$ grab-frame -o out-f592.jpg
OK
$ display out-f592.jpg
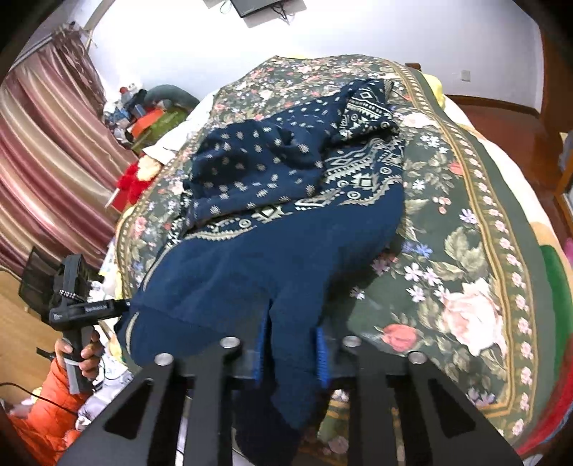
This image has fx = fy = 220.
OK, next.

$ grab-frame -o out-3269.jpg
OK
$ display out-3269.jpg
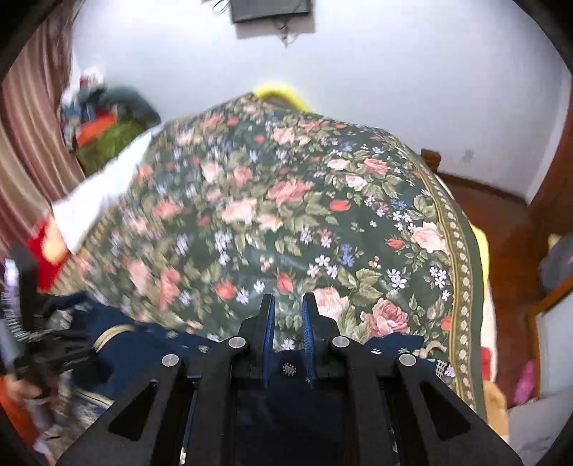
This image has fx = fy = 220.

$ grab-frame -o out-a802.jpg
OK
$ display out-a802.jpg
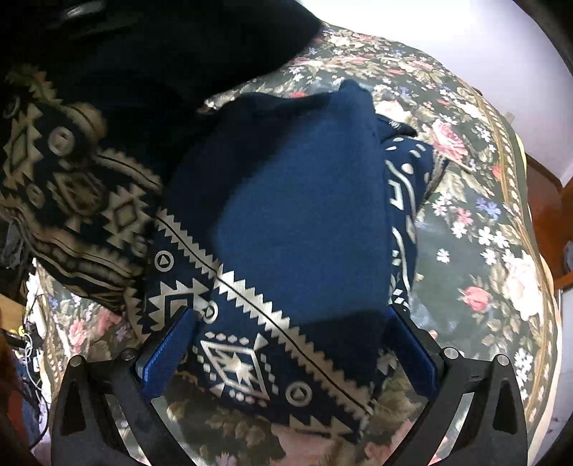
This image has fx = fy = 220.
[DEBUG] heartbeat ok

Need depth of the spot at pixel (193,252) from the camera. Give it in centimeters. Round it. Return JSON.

{"estimate_cm": 11}

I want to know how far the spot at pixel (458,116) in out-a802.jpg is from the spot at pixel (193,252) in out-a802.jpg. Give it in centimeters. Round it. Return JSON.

{"estimate_cm": 33}

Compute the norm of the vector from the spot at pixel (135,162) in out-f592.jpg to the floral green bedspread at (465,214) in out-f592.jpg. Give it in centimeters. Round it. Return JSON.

{"estimate_cm": 102}

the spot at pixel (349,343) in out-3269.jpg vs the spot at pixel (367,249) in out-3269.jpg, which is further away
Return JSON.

{"estimate": "spot at pixel (367,249) in out-3269.jpg"}

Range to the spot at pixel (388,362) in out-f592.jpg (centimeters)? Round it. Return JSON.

{"estimate_cm": 7}

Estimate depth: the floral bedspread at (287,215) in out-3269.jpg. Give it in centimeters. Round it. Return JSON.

{"estimate_cm": 27}

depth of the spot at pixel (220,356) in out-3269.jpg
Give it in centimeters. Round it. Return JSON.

{"estimate_cm": 7}

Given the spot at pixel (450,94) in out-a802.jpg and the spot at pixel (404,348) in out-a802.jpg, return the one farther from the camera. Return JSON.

{"estimate": "spot at pixel (450,94) in out-a802.jpg"}

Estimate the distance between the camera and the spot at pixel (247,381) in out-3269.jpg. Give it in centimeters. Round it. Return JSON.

{"estimate_cm": 6}

